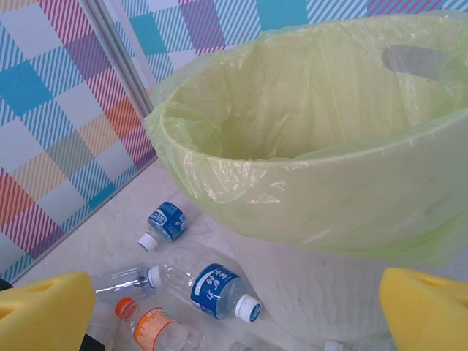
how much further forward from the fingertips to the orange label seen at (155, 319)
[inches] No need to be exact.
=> Depth-wise, along the approach, the orange label seen at (155, 319) lies in front of the fingers by 7in.
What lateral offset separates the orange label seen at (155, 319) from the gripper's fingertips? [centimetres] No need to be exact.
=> The left/right gap between the gripper fingers and the orange label seen at (155, 319) measures 10cm left.
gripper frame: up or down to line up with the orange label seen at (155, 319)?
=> To aim directly at the orange label seen at (155, 319), the end effector must shift, in its own frame, down.
